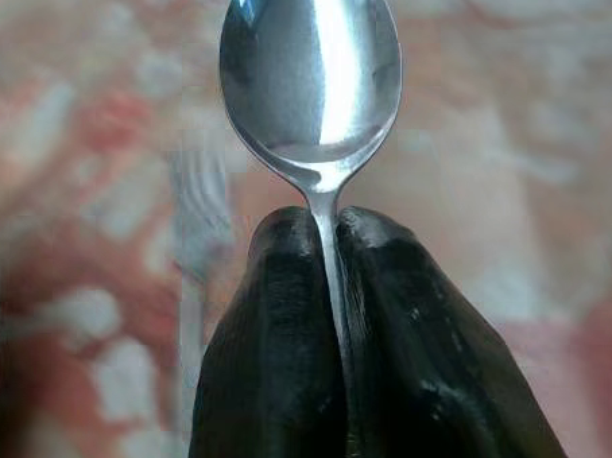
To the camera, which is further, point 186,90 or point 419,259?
point 186,90

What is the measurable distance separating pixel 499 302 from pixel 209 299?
9.3 centimetres

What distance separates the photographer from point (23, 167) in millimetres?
259

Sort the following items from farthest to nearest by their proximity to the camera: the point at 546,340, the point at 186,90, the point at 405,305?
1. the point at 186,90
2. the point at 546,340
3. the point at 405,305

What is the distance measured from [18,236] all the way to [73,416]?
9.5cm

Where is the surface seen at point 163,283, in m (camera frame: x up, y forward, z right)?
(-0.020, 0.198, -0.052)

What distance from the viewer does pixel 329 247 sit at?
0.099 m

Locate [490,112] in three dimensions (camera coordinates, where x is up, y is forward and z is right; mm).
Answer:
(43, 203, 68)

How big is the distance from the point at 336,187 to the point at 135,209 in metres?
0.134

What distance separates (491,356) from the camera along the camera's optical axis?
6.5 centimetres

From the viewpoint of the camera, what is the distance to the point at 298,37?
11.8 cm

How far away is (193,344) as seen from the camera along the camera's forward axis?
0.591ft

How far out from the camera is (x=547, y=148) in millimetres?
188

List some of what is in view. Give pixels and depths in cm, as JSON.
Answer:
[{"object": "spoon", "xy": [309, 53], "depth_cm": 11.8}]

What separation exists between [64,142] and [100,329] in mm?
115

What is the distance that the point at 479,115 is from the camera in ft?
0.668

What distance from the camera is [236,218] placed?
0.668 feet

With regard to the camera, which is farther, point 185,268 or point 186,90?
point 186,90
